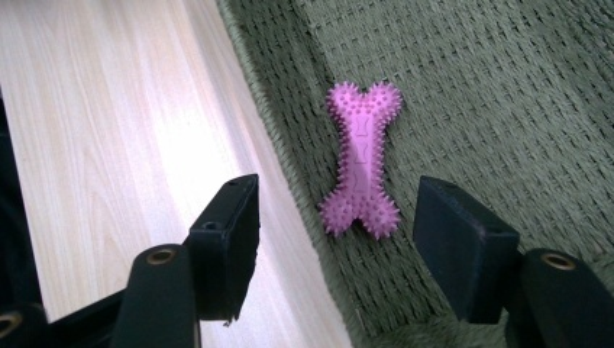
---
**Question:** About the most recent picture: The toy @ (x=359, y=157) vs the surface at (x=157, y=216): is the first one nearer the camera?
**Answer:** Yes

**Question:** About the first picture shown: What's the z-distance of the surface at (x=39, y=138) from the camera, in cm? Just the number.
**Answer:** 29.9

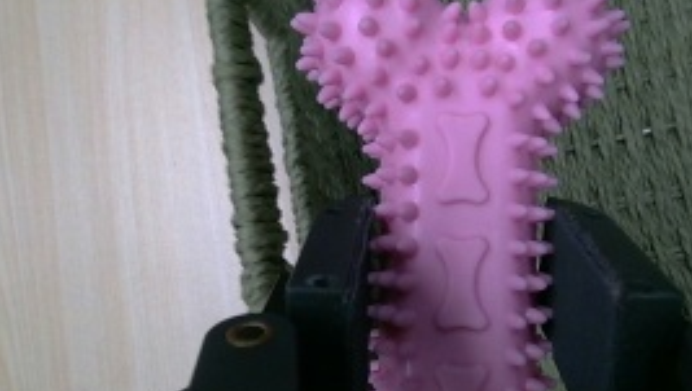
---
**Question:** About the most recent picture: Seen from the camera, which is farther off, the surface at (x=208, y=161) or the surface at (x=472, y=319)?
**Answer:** surface at (x=208, y=161)

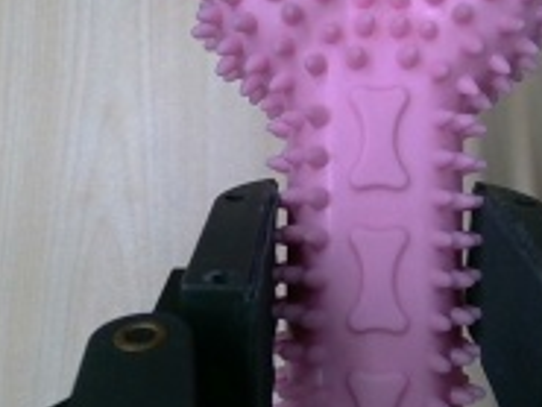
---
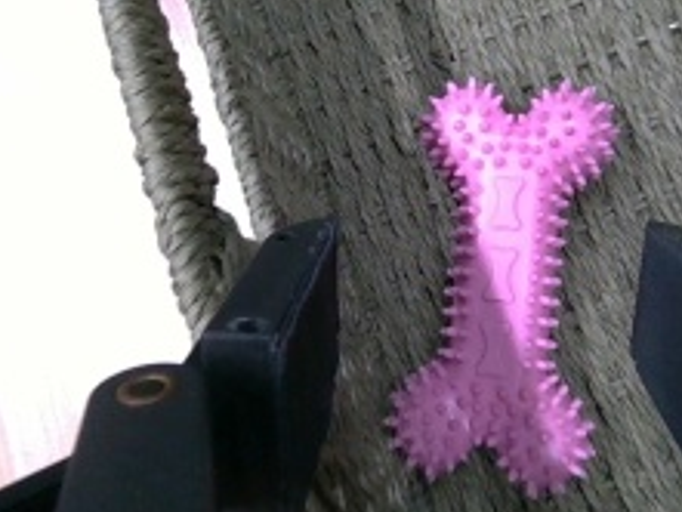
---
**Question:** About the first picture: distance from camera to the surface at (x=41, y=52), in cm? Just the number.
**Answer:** 31.9

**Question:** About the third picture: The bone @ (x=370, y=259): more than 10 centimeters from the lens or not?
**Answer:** No

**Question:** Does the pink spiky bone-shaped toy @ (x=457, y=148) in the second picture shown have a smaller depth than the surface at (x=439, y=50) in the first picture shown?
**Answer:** Yes

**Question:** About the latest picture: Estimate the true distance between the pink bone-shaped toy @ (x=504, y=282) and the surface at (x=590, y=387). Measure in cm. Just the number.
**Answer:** 4.9

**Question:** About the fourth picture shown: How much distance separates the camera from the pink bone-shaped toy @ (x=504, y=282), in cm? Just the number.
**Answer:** 18.5

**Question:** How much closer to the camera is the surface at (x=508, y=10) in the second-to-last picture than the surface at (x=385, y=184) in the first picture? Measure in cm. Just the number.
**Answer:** 16.8

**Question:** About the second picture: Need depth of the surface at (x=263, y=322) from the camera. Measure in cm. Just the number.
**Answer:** 7.0

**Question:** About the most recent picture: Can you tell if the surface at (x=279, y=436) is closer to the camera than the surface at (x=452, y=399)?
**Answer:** Yes

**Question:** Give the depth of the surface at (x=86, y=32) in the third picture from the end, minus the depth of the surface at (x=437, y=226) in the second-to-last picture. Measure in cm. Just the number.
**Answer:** 21.3

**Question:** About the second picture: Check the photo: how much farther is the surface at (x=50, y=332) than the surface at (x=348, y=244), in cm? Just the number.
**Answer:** 19.1

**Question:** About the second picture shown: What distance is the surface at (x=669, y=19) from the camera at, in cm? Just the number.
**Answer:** 22.5

